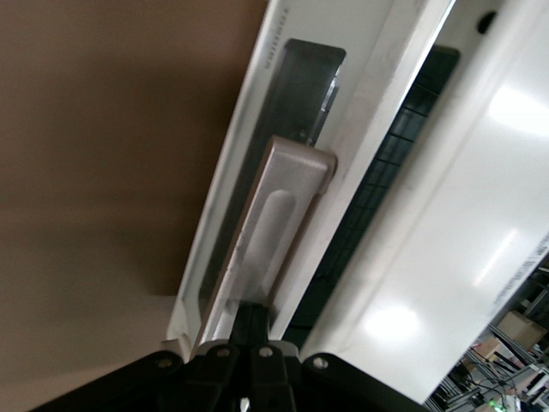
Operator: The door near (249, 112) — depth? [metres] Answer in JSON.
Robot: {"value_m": 0.254}
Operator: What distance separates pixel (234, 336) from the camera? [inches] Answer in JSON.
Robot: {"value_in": 4.7}
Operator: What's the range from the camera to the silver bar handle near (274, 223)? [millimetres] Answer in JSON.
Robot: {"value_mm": 135}
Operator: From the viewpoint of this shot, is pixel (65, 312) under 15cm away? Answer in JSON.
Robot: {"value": false}
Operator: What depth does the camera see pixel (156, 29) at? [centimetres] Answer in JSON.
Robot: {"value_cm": 23.4}
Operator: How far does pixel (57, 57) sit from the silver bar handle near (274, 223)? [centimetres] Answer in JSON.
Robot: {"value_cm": 19.6}
